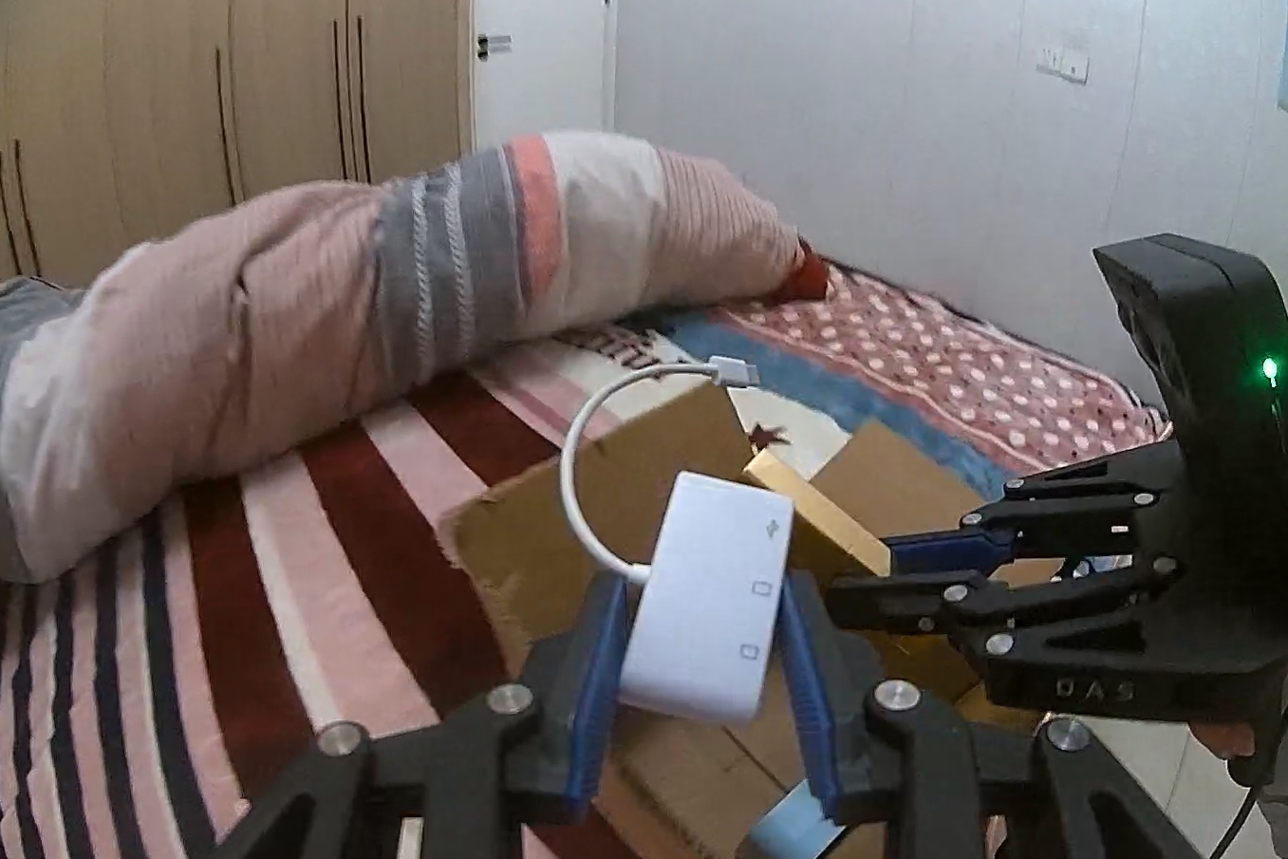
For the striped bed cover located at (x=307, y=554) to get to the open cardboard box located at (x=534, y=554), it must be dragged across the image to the right.
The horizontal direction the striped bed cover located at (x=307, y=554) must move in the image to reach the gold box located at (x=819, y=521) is right.
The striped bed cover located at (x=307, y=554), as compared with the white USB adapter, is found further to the left in the image.
